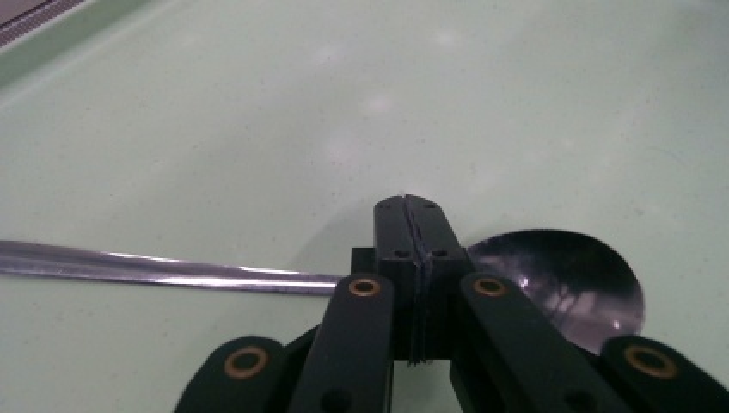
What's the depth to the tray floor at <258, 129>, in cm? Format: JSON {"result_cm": 13.8}
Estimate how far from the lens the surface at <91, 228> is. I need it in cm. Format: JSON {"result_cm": 12.1}
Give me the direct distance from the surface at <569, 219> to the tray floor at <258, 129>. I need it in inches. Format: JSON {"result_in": 4.4}
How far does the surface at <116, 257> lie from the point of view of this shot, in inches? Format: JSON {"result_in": 4.6}
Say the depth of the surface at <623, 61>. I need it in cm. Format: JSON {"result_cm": 15.1}
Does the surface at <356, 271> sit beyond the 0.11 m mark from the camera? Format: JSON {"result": false}
